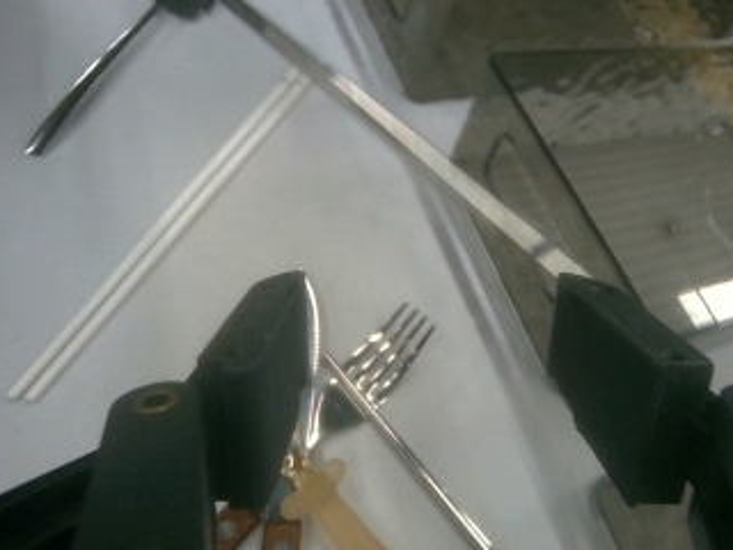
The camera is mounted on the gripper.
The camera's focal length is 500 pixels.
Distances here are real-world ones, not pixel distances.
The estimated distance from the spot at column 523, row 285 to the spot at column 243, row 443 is 197 mm.
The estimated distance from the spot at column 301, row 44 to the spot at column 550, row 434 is 278 mm.
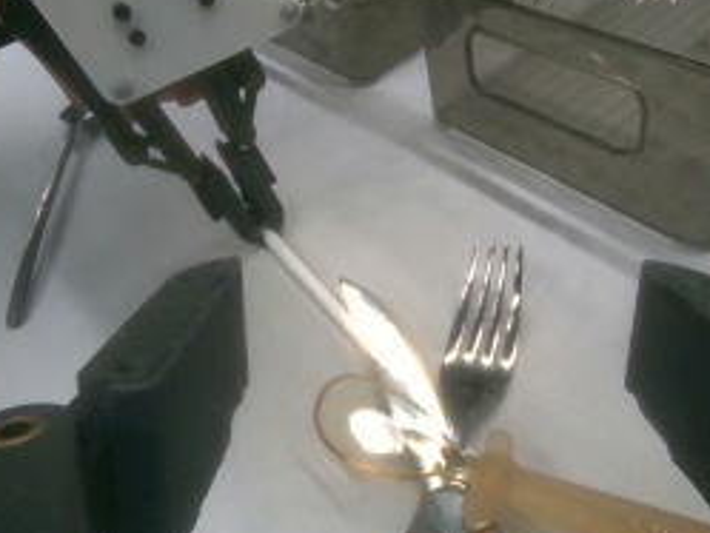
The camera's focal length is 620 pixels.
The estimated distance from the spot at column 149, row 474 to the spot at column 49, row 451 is 11 mm.
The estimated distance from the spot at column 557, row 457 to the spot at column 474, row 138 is 161 mm.
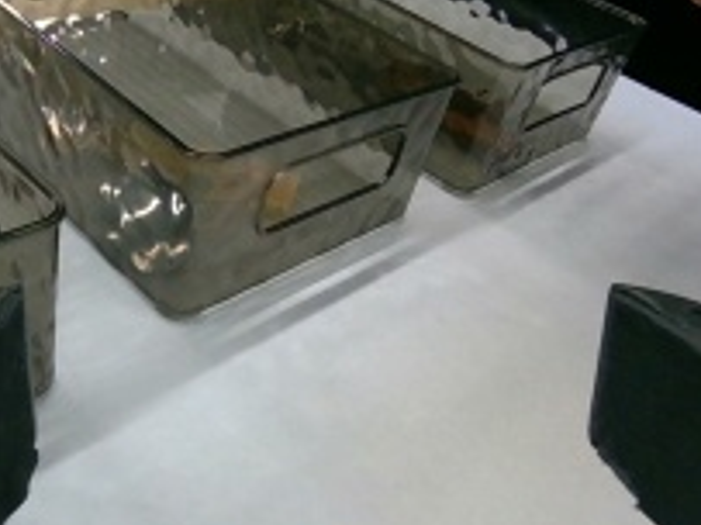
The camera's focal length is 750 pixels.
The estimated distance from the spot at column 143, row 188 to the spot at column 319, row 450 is 112 mm.
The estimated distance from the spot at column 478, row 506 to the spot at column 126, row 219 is 164 mm.
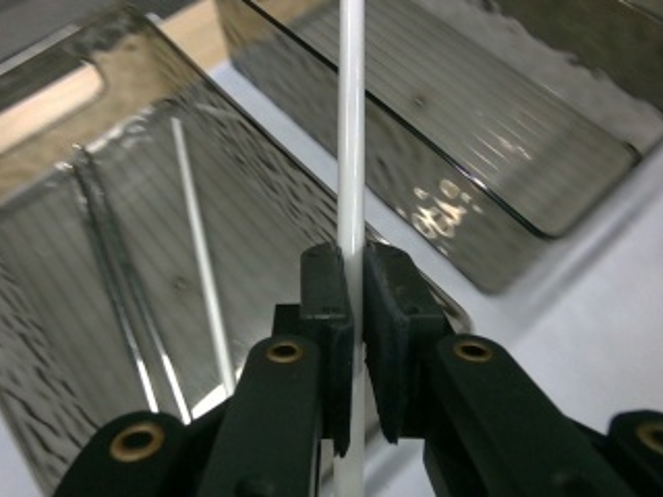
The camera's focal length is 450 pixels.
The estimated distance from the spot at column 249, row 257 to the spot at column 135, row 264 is 68 mm.
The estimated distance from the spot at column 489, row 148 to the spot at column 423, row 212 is 85 mm.
